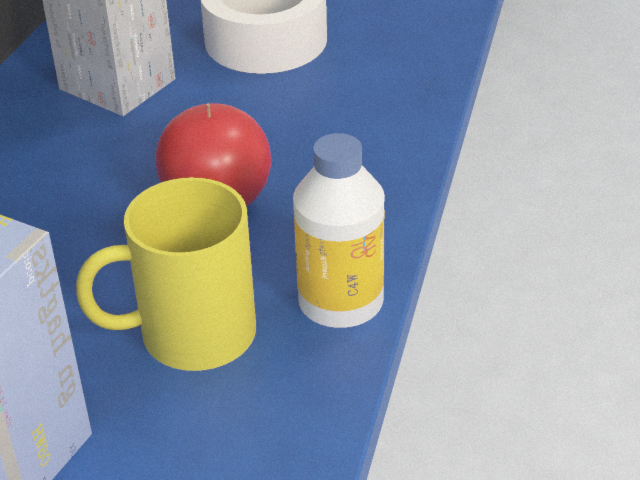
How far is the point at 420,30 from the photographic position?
3.727 feet

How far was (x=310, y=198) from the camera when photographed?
2.628 feet

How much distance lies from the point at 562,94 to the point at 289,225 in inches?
66.59

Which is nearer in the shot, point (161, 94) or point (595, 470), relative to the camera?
point (161, 94)

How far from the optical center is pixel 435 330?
2.035m

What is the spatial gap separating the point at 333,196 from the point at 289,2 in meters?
0.397

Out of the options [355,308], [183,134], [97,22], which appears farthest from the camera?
[97,22]

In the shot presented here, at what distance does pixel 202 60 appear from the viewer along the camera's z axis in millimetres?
1108

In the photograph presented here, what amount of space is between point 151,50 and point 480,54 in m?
0.283

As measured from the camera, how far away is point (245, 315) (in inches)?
32.38

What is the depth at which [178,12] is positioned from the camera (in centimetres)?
117.1

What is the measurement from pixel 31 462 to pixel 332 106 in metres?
0.432

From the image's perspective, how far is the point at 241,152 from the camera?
89.9cm

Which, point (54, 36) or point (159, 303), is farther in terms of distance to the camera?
point (54, 36)

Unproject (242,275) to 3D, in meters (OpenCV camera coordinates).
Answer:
(-0.049, 0.022, 0.801)

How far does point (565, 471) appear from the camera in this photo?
1.813 meters

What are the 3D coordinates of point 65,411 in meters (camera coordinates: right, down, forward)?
(-0.150, 0.101, 0.751)

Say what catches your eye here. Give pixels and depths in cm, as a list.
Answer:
- bottle (339, 236): 80.1 cm
